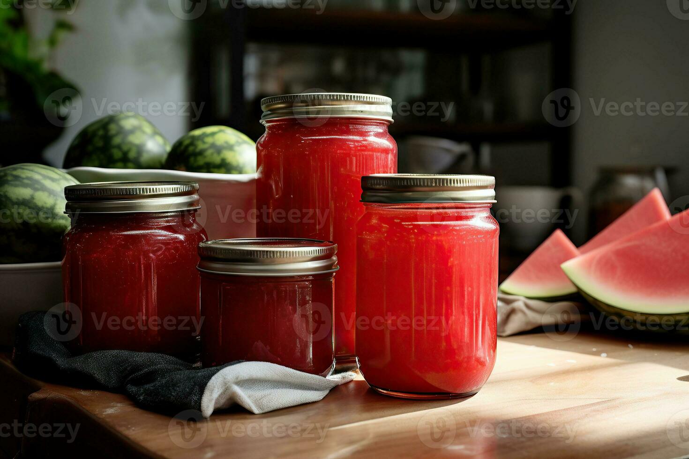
Please compute the straight-line distance between the spot at (161,257) and the black kitchen cloth located at (112,369).
a. 6.9 inches b. 14.8 inches c. 1.5 inches d. 3.2 inches
d
Please compute the straight-line distance between the white cloth napkin located at (266,387) and the silver metal jar lid located at (269,256).
a. 3.1 inches b. 1.3 inches c. 2.0 inches
a
Please compute the straight-line distance between the spot at (622,289) and the tall glass jar located at (322,177).
a. 17.7 inches b. 11.8 inches
b
Please compute the straight-line distance between the white ceramic bowl located at (212,193) and the whole watermelon located at (118,144).
a. 2.2 inches b. 4.2 inches c. 8.3 inches d. 16.3 inches
b
Please compute the straight-line distance between the spot at (378,312) and the spot at (473,270).
a. 2.5 inches b. 4.5 inches
a
Can you tell if the whole watermelon located at (118,144) is more than 70 inches away from the camera?
a. Yes b. No
b
depth from camera for the tall glass jar located at (322,177)
a. 14.4 inches b. 26.8 inches c. 7.7 inches
b
